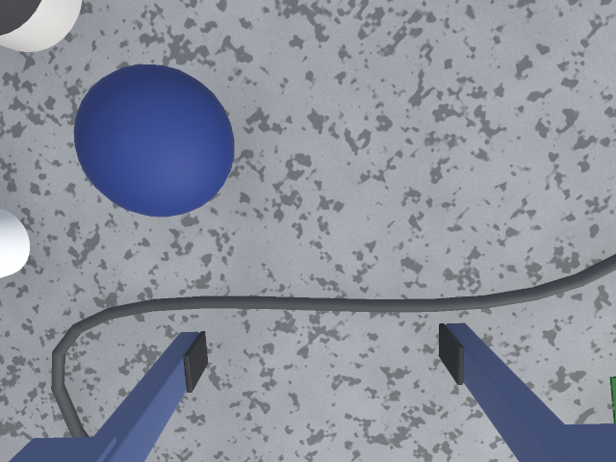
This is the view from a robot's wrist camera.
Say the depth of the ball near [154, 140]. In centimetres, please. No need to be exact. Don't use digits.

nine centimetres

Checking: how far is the ball near [154, 140] from the surface at [34, 248]? In centimetres, please. No need to be exact. Don't use digits.

nine centimetres

How much extra depth does the surface at [13, 125] have over the surface at [124, 185]? In centimetres, please. No need to be exact. Don't use digits.

four centimetres

How far does the surface at [361, 208] lie from the point of view of this shot? In centimetres, please. No need to be exact. Don't use digits.

thirteen centimetres

What's the z-distance of the surface at [50, 378] from the camera? In centimetres, please. No need to be exact. Don't use digits.

fifteen centimetres

how far is the surface at [13, 125] from the surface at [50, 378] in real life
In centimetres, please. No need to be exact. Don't use digits.

ten centimetres

